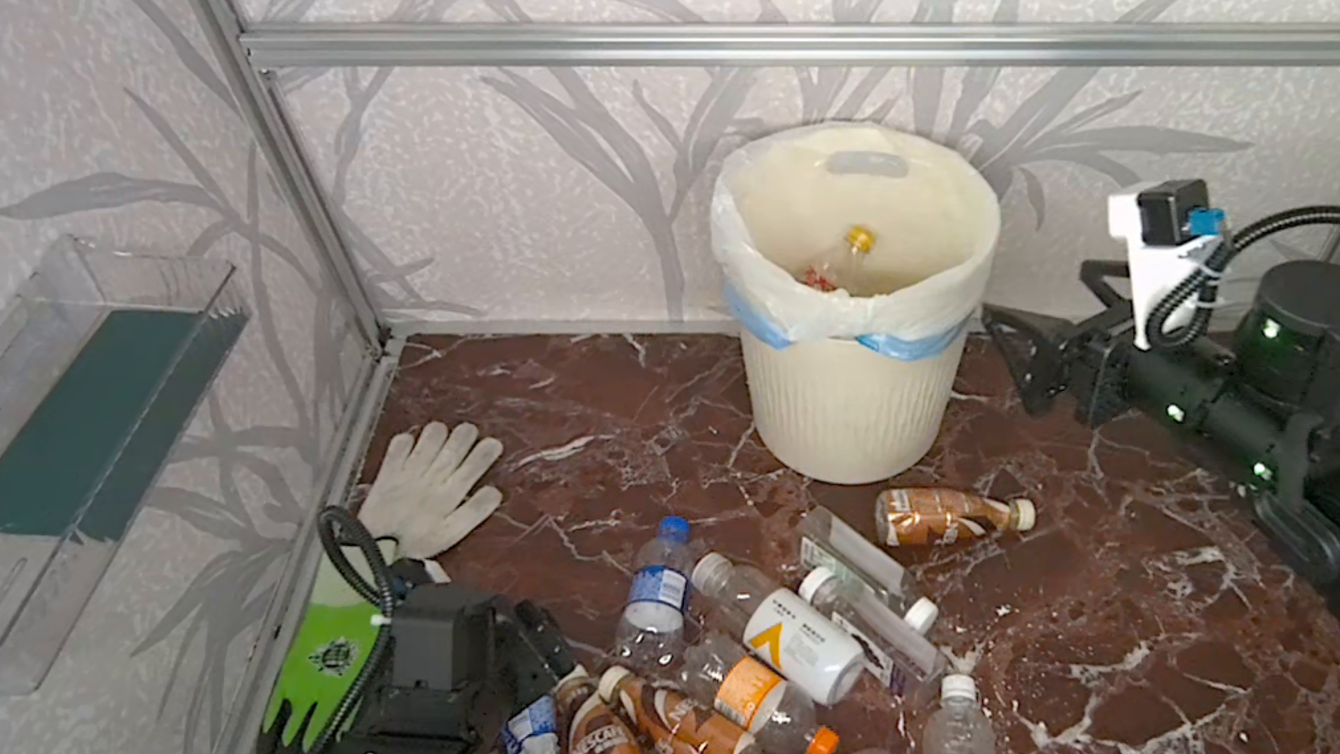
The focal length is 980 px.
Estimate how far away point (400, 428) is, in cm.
113.4
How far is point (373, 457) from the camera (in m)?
1.113
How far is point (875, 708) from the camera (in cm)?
92.1
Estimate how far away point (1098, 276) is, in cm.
67.1
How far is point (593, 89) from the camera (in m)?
1.032
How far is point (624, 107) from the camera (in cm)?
104.9
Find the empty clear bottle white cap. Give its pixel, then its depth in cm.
(960, 734), 89.2 cm
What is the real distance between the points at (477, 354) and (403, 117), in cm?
30.1
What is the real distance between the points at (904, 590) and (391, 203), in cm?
73.2
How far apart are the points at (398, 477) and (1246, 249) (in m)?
0.899
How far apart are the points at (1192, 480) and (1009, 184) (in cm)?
39.6
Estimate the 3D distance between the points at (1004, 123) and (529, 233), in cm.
56.9
